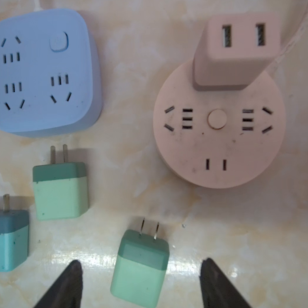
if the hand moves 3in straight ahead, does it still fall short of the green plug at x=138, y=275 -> Nope
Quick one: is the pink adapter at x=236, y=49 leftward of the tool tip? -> Nope
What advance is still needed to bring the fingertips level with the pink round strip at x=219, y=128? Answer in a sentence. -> In the gripper's forward direction, the gap from the tips to the pink round strip at x=219, y=128 measures 3.3in.
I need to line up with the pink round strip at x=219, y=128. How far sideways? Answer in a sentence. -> Seen from the wrist camera, the pink round strip at x=219, y=128 is offset from the fingertips by 2.5in right.
